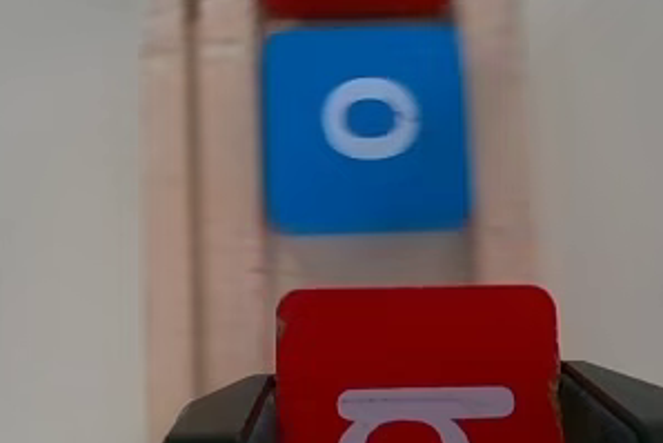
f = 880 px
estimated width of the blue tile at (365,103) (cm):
2.8
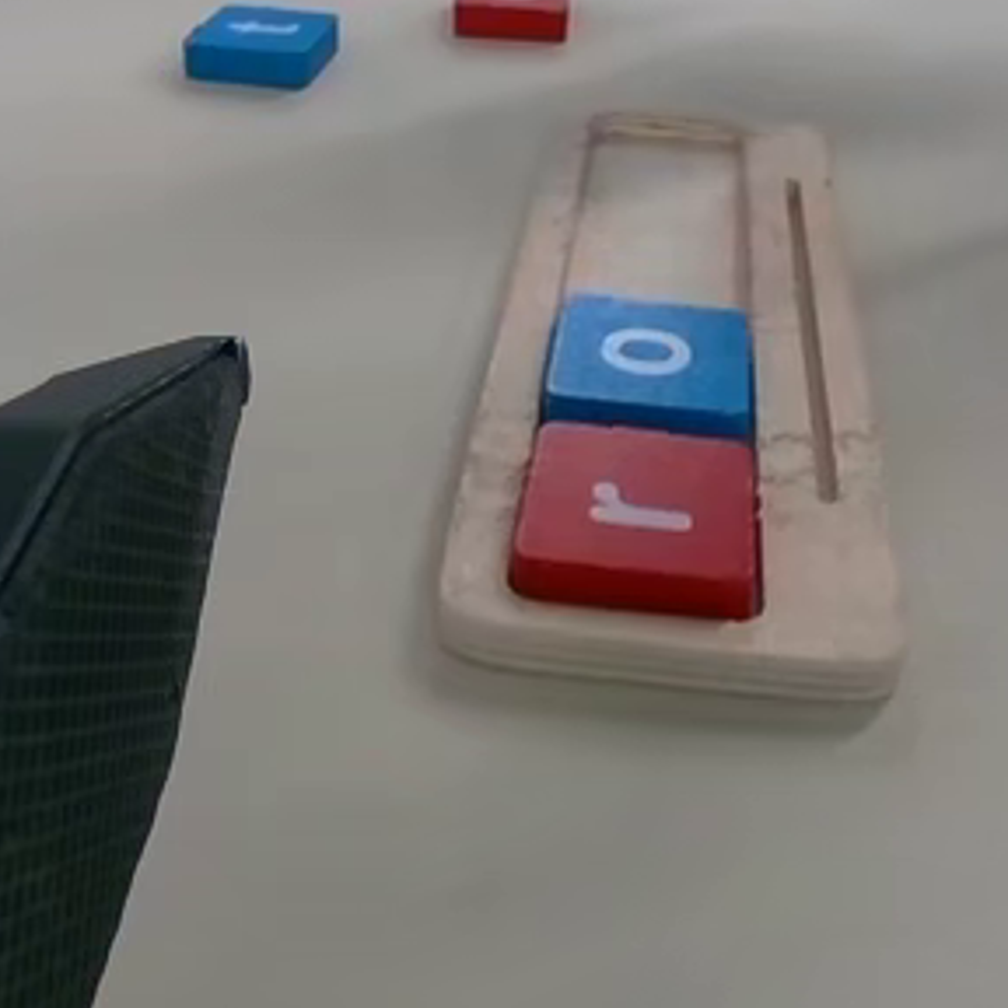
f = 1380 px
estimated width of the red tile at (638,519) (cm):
2.9
